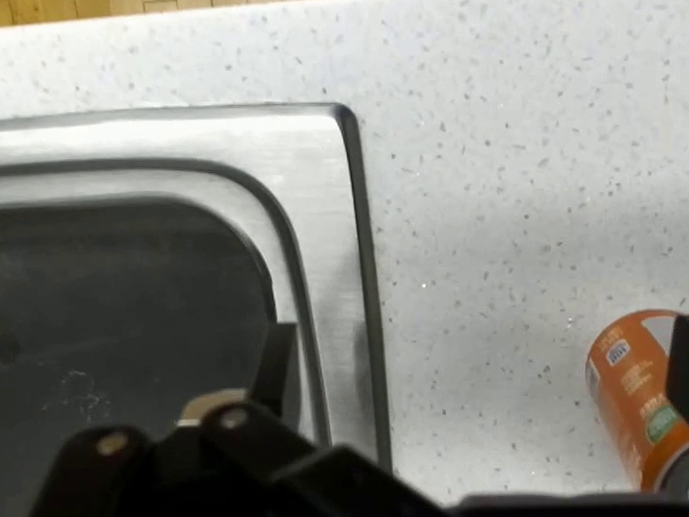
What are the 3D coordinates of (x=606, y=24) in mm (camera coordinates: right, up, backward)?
(104, 93, -278)

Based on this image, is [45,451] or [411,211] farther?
[45,451]

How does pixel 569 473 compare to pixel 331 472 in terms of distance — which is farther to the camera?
pixel 569 473

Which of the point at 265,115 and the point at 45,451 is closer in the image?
the point at 265,115

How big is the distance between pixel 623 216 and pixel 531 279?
4.6 centimetres

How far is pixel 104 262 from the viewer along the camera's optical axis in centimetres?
47.0

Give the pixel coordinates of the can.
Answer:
(635, 388)

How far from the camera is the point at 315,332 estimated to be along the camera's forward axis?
1.060 ft

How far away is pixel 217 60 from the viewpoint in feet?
0.99

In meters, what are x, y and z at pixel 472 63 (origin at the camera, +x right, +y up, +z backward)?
(0.053, 0.080, -0.288)

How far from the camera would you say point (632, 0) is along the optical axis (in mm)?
275

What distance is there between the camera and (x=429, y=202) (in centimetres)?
30.4

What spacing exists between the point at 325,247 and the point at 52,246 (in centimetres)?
24.7

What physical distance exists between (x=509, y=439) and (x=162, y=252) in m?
0.26

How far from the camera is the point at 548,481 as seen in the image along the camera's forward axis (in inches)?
12.96

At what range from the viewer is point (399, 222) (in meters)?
0.31

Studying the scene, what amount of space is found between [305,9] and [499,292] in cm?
14.8

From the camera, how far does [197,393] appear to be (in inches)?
19.20
